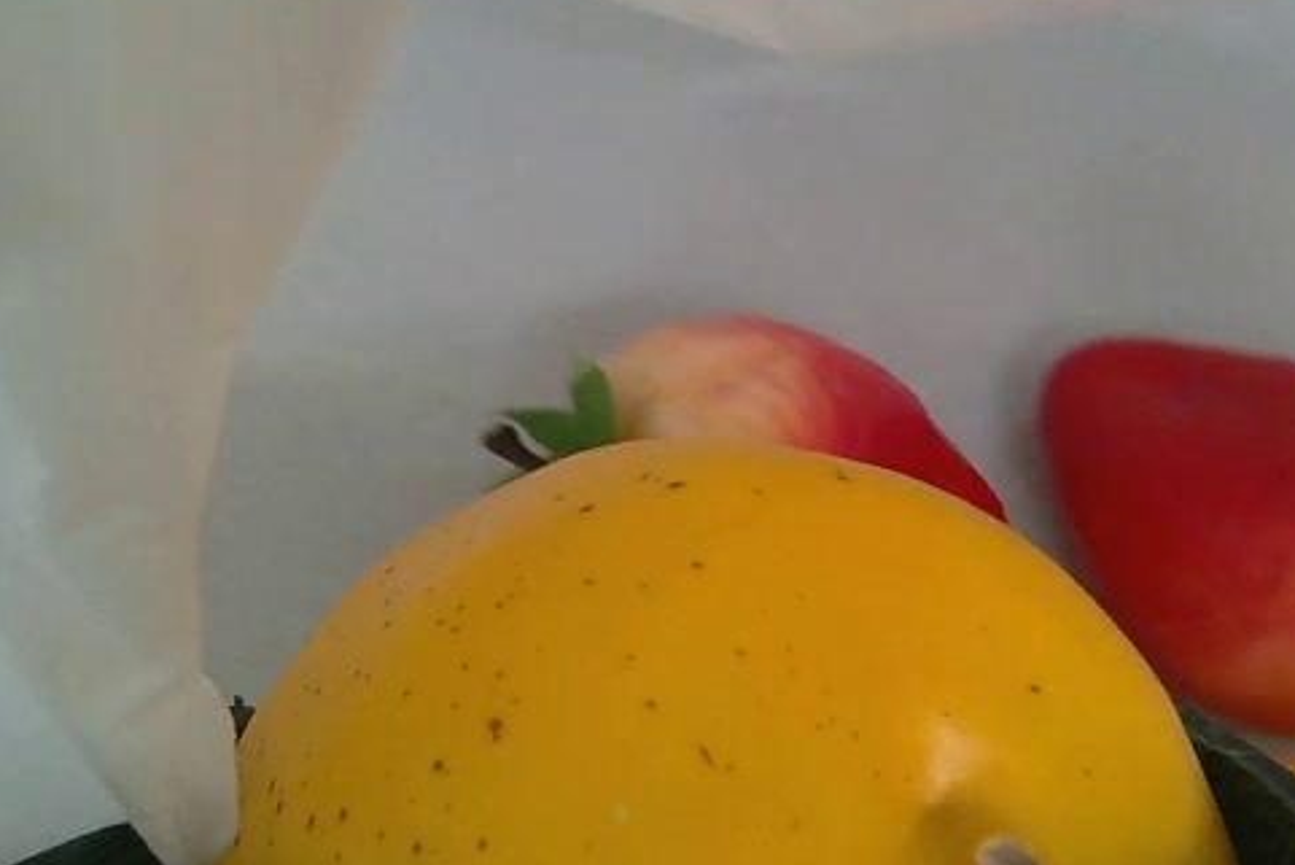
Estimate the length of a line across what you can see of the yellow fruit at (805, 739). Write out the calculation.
True size ≈ 6.8 cm
Opposite edges: (246, 739), (1185, 739)
Size in pixels = 1185 − 246 = 939 px
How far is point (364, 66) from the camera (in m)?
0.218
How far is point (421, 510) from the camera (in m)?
0.183
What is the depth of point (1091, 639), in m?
0.076
